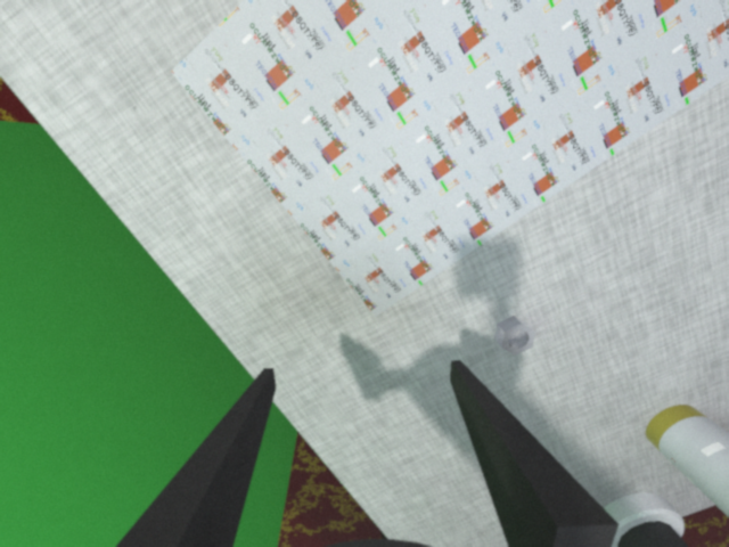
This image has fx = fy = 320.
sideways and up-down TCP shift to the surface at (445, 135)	57mm right, 116mm up
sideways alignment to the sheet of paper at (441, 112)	53mm right
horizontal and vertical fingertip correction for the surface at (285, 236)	54mm left, 49mm up
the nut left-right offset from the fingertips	133mm right
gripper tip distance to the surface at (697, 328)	315mm
